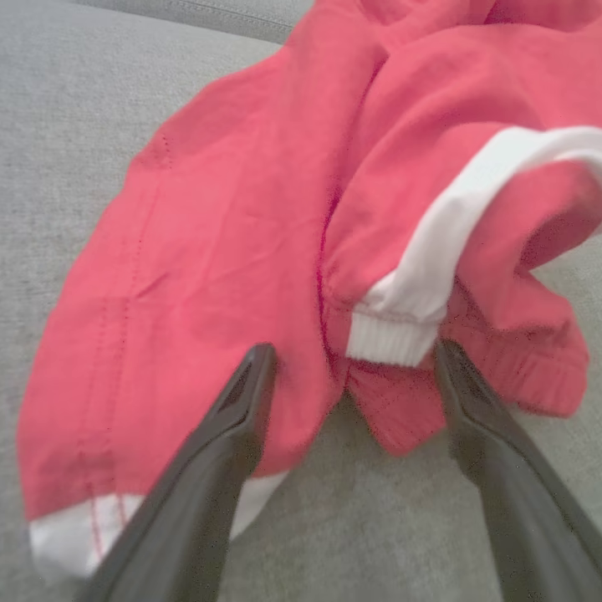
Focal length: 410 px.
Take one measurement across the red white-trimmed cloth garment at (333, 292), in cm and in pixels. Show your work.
Real size ≈ 13.5 cm
Endpoints: (252, 67), (390, 449)
Apparent size = sqrt((390 - 252)^2 + (449 - 67)^2) = 406 px
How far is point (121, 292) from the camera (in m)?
0.109
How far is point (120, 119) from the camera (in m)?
0.173
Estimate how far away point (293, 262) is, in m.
0.106
